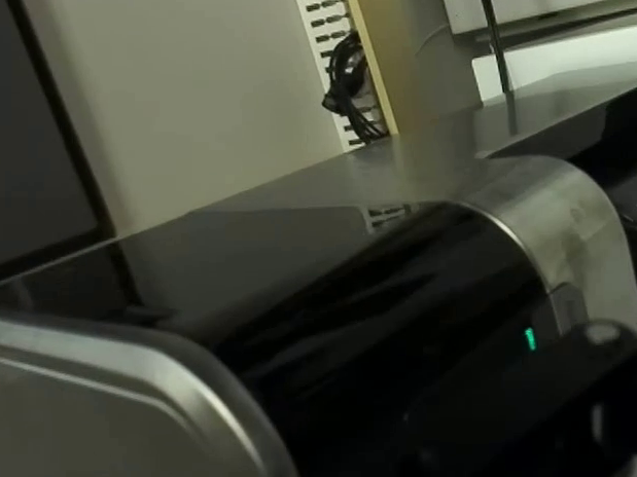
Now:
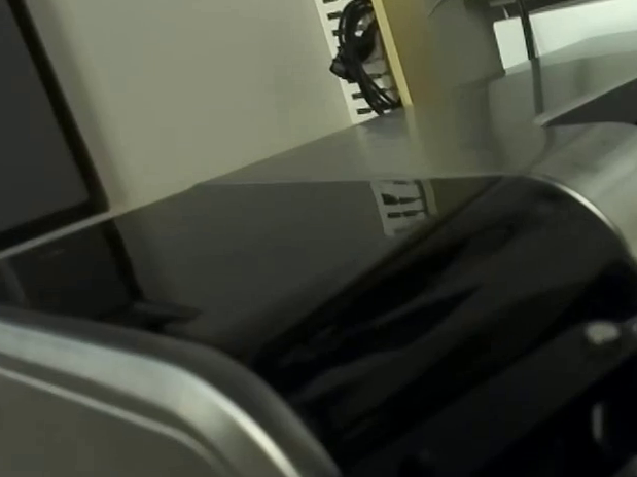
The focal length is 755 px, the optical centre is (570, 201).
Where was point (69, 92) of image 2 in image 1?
[80, 129]
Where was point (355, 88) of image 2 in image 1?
[345, 121]
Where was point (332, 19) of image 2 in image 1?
[325, 57]
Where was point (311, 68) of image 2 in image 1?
[305, 102]
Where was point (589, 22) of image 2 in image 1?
[558, 59]
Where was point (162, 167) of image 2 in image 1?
[165, 197]
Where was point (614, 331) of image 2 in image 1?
on the gripper
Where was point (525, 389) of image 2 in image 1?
on the gripper
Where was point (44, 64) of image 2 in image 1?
[58, 104]
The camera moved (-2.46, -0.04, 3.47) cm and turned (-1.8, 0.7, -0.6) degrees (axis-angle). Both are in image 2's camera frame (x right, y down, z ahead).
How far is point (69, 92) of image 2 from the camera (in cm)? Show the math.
Match in image 1: (80, 129)
Lens distortion: small
Corrected for the turn = (80, 129) rotated by (1.8, -0.7, 0.6) degrees = (66, 99)
Parallax in y = 99 − 92 = 7 px, too small to triangulate
Depth ≈ 45.5 cm
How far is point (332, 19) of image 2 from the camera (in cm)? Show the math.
Match in image 1: (325, 57)
Lens distortion: small
Corrected for the turn = (325, 57) rotated by (1.8, -0.7, 0.6) degrees = (315, 29)
Parallax in x = 315 − 332 = -17 px
Pixels from centre = 315 − 570 = -255 px
Depth = (focal length × move right − pixels from centre × move ahead) ÷ parallax = (755 × (-2.46) − (-255) × 3.47) ÷ (-17) = (-1857.3 − (-884.85)) ÷ (-17) = -972.45 ÷ (-17) = 57.2 cm
